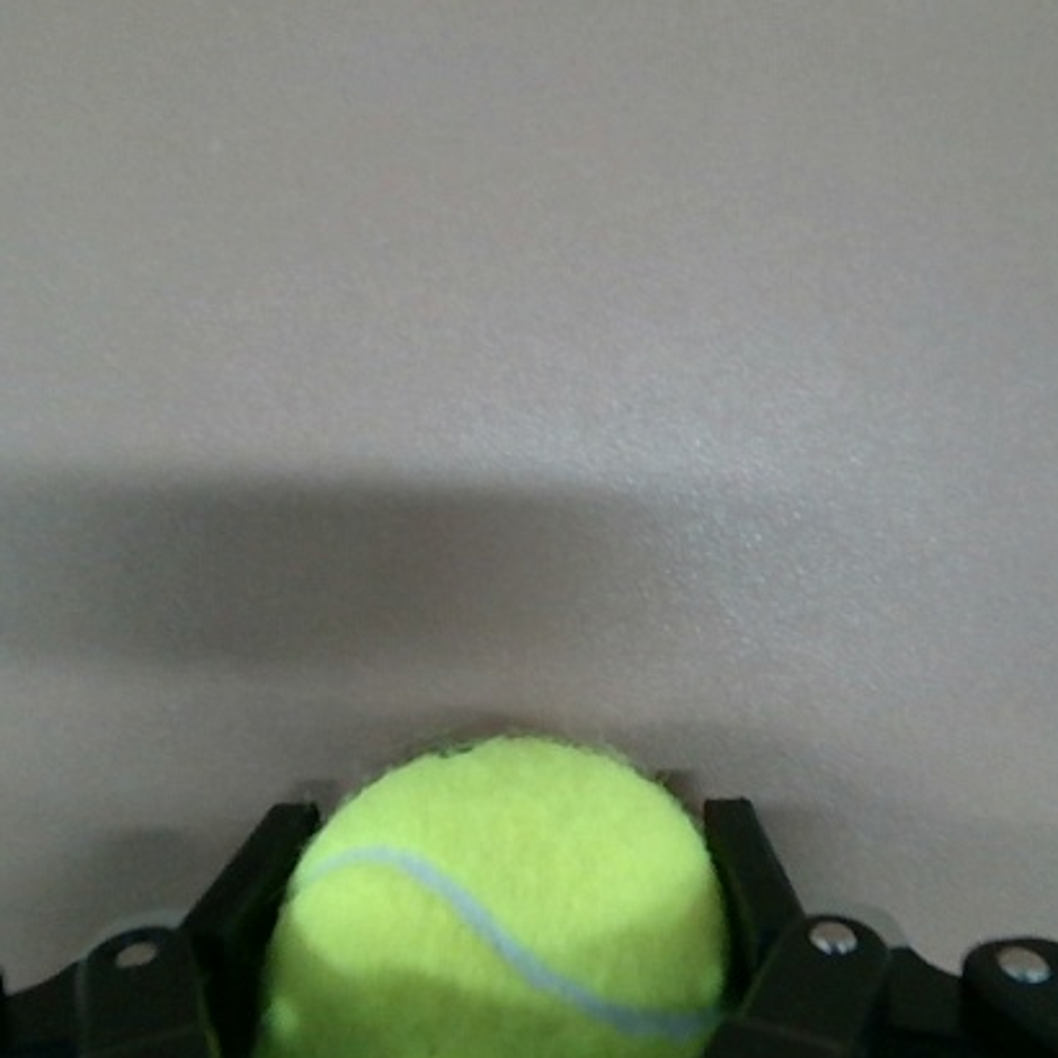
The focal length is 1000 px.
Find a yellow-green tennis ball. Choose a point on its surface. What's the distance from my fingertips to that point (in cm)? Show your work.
Where the fingertips would meet: pixel (516, 878), depth ≈ 16.4 cm
Yellow-green tennis ball: pixel (499, 956), depth ≈ 12.0 cm
Ahead = object depth - fingertip depth = 12.0 - 16.4 = -4.4 cm
Right of the fingertips ≈ 0.1 cm
Down from the fingertips ≈ -0.7 cm
Total distance = √(ahead² + right² + down²) = √((-4.4)² + 0.1² + (-0.7)²) = 4.5 cm
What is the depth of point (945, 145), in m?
0.168
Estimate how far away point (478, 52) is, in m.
0.164
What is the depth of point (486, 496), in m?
0.161
